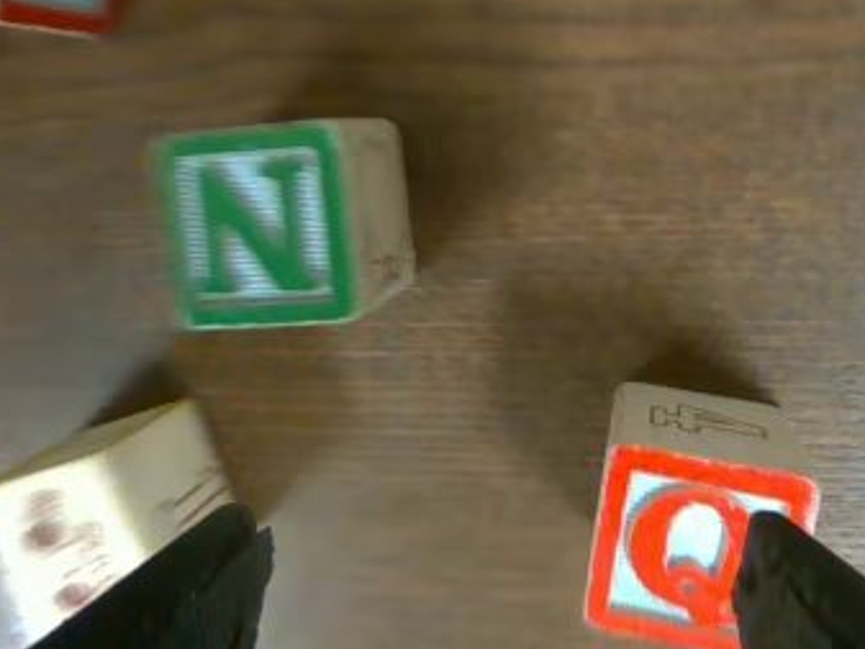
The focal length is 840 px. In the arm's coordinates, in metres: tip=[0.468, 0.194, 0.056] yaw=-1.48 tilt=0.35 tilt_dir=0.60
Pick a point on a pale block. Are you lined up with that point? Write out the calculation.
Pale block: pixel (96, 504)
Where the gripper would land: (554, 397)
Error right in the image ≈ -0.073 m
Error up in the image ≈ -0.013 m
Image right, in the arm's axes = (cos(yaw), sin(yaw)) = (cos(-1.48), sin(-1.48)) = (0.091, -0.996)
Image up, in the arm's axes = (-sin(yaw), cos(yaw)) = (0.996, 0.091)
Move = error right × image right + error up × image up = -0.073 × (0.091, -0.996) + (-0.013) × (0.996, 0.091) = (-0.020, 0.072) m
New position = tip + move = (0.468, 0.194) + (-0.020, 0.072) = (0.448, 0.266) m
Length of the move = √((-0.020)² + 0.072²) = 0.075 m
Lined up (within 0.02 m)? 0.075 ≥ 0.02, so no
